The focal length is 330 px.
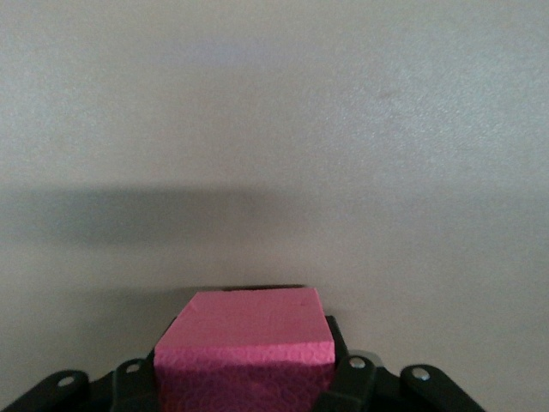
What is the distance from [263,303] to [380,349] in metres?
0.078

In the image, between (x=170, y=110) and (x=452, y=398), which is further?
(x=170, y=110)

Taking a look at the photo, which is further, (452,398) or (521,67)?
(521,67)

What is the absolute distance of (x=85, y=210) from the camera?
0.580 feet

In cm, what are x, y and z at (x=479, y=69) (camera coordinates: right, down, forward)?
(9.8, -6.6, 15.9)

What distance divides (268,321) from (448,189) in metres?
0.111

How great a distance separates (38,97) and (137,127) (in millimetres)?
55

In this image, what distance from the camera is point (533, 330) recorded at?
0.173m

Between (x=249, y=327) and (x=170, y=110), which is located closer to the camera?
(x=249, y=327)

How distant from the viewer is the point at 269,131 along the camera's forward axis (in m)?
0.167

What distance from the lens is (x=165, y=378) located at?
0.356 ft

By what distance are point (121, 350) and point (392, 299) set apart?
15.2 centimetres

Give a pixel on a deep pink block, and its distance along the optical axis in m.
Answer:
(244,330), 0.118 m

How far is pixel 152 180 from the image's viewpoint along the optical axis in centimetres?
17.3

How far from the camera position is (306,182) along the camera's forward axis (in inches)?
6.65

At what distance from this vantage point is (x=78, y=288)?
181mm

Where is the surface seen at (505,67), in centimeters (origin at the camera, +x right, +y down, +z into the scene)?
(11.0, -6.7, 15.8)

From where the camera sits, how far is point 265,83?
0.164 m
